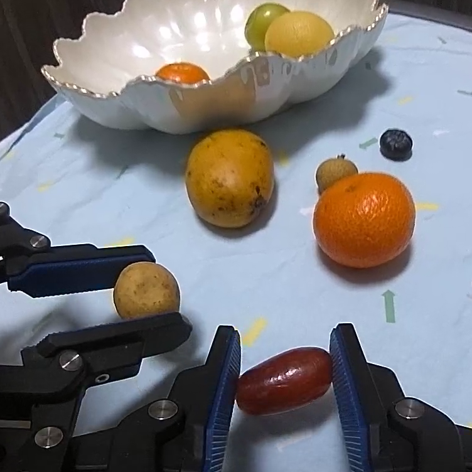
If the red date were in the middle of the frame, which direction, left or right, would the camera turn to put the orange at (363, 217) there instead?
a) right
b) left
a)

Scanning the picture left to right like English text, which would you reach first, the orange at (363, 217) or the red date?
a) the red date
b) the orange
a)

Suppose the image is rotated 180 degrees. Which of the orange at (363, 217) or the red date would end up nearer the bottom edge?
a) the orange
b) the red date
a)

